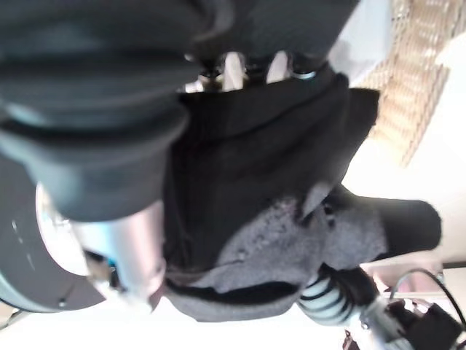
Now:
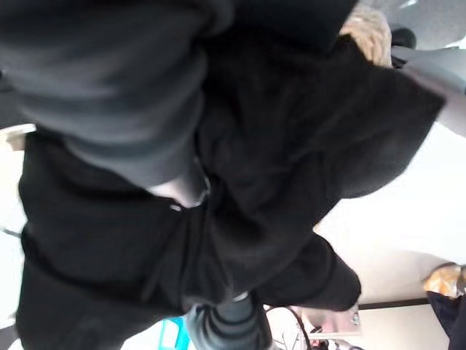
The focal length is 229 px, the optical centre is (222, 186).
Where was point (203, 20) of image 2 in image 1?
on the gripper
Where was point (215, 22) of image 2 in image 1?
on the gripper
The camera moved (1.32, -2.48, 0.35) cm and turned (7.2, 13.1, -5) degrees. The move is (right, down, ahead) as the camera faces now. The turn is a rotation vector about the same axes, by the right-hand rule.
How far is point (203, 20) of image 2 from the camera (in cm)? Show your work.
In image 1: it moves with the camera, so can't triangulate
Depth ≈ 5.8 cm
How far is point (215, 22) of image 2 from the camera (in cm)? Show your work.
In image 1: it moves with the camera, so can't triangulate
Depth ≈ 6.3 cm
